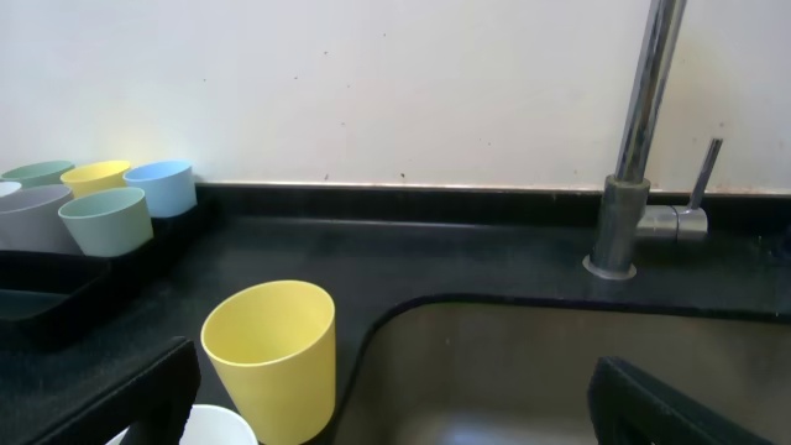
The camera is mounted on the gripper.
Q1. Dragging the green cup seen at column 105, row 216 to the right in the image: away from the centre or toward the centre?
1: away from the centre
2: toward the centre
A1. 2: toward the centre

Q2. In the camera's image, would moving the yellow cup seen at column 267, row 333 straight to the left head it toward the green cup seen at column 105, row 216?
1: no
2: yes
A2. 2: yes

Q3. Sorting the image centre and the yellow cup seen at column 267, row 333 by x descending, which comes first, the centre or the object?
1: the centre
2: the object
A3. 1: the centre

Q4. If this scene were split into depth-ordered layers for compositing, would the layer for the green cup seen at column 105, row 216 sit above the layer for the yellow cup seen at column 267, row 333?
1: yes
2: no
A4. 2: no

